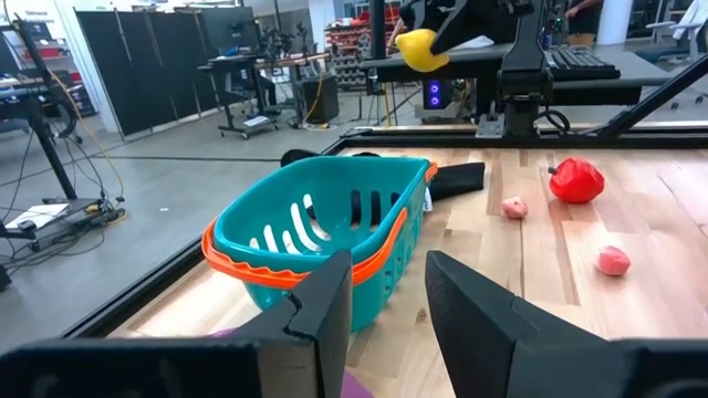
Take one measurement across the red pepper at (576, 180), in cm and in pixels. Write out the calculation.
Actual size ≈ 5.7 cm
Opposite edges: (576, 158), (576, 202)
Apparent size = 202 − 158 = 44 px
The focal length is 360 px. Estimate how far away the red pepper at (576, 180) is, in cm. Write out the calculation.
Depth = focal length × actual size / apparent size = 360 × 5.7 / 44 = 46.6 cm
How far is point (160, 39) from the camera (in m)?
4.901
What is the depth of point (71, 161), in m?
3.841
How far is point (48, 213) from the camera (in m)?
2.791
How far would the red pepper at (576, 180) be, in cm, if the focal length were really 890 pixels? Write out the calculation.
Depth = focal length × actual size / apparent size = 890 × 5.7 / 44 = 115.3 cm
